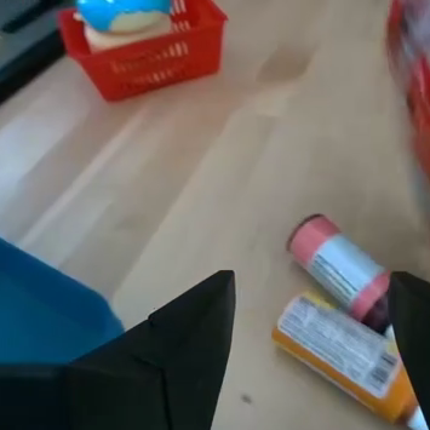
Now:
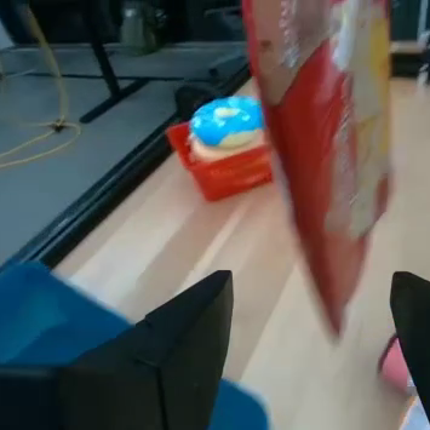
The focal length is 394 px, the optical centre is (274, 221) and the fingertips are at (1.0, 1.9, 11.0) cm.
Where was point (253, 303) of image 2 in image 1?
[144, 209]
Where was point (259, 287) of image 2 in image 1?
[154, 192]
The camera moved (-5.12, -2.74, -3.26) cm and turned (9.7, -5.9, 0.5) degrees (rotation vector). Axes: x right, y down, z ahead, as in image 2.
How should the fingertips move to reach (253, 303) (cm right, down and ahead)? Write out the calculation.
Same point in image 1: (144, 209)
Lens distortion: small
Without the rotation = (144, 209) rotated by (-9.7, 5.9, -0.5) degrees = (187, 276)
Parallax in x = 187 - 253 = -66 px
Pixels from centre = 187 - 274 = -87 px
Depth = (focal length * move right - pixels from centre * move ahead) / parallax = (394 * (-5.12) - (-87) * (-3.26)) / (-66) = (-2017.28 - 283.62) / (-66) = -2300.9 / (-66) = 34.9 cm
Right of the camera = (x - centre x) * depth / focal length = (253 - 274) * 34.9 / 394 = -1.9 cm
Down from the camera = (y - centre y) * depth / focal length = (303 - 221) * 34.9 / 394 = 7.3 cm
From the fingertips = (right, down, depth) - fingertips = (-1.9, 7.3, 34.9) - (1.0, 1.9, 11.0) = (-2.9, 5.4, 23.9) cm
Between the fingers? no
